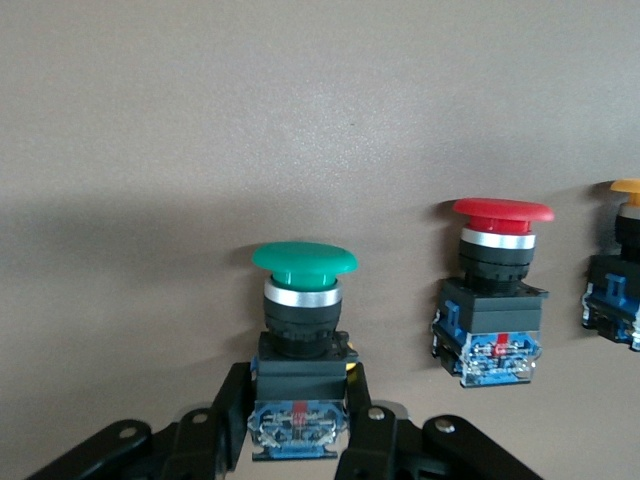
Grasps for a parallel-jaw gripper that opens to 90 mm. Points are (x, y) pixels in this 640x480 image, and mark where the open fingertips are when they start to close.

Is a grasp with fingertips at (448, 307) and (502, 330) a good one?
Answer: No

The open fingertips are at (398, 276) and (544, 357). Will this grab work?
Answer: Yes

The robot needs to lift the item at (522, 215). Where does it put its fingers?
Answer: [[417, 286], [538, 282]]

